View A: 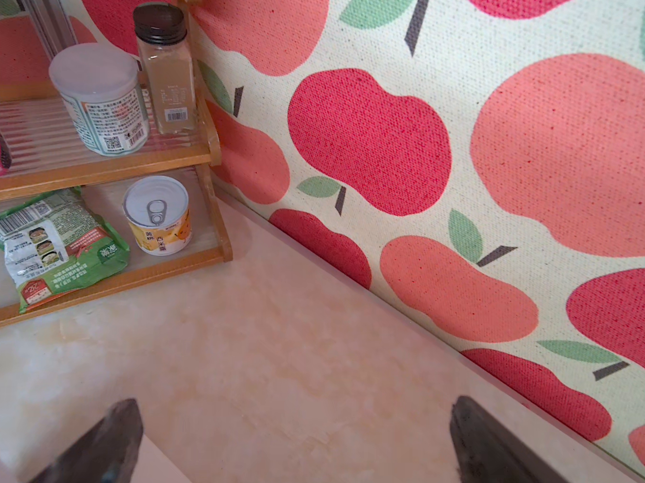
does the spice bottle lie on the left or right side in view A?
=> Left
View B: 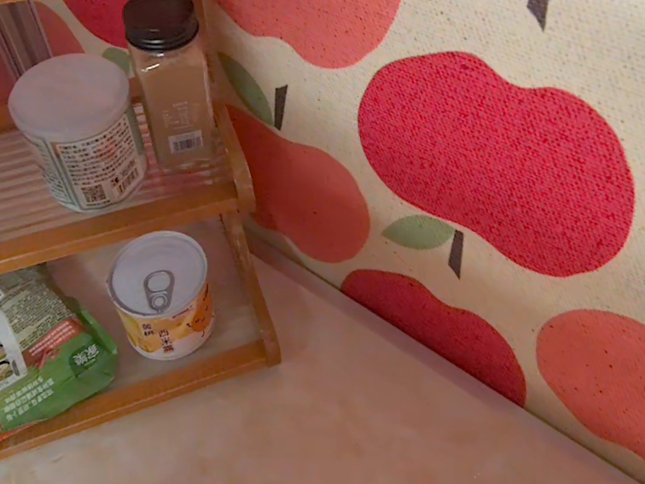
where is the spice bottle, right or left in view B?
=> Left
